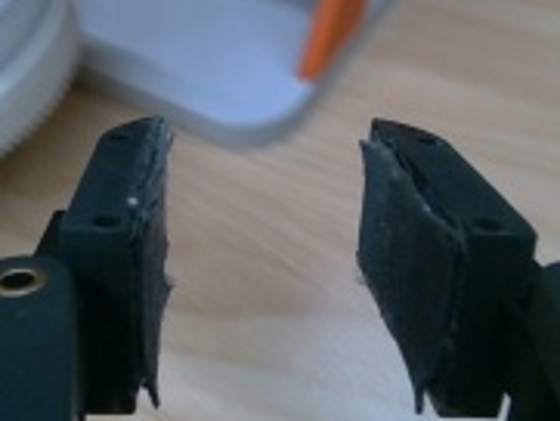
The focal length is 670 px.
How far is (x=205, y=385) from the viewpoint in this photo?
18.3 centimetres

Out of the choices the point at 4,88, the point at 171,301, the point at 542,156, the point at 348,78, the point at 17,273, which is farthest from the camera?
the point at 348,78

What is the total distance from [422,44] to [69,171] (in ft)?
0.457

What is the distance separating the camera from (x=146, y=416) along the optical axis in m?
0.178

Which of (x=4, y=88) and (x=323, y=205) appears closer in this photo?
(x=4, y=88)

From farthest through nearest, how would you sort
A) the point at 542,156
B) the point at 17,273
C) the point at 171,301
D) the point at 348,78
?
the point at 348,78 → the point at 542,156 → the point at 171,301 → the point at 17,273

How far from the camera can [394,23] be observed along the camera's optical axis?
26.5 centimetres

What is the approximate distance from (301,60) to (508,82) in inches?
2.95

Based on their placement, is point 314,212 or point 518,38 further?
point 518,38

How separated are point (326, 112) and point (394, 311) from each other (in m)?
0.148

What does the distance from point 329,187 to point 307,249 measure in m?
0.024

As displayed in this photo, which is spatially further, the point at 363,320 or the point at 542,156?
the point at 542,156

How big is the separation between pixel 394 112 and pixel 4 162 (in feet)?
0.454

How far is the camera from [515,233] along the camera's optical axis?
0.077 metres

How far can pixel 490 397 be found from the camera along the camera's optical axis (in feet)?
0.285

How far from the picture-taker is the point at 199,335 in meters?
0.191

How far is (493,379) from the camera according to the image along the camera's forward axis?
0.086 m

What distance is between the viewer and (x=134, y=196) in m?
0.081

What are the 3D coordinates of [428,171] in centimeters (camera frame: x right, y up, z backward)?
(1.9, 0.5, -9.1)

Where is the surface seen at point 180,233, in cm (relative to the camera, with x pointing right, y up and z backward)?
(-3.1, -0.7, -21.0)

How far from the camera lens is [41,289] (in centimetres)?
6.9

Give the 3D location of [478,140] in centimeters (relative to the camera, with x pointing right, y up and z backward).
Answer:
(6.5, 2.4, -22.9)

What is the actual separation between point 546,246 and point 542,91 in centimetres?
6.4
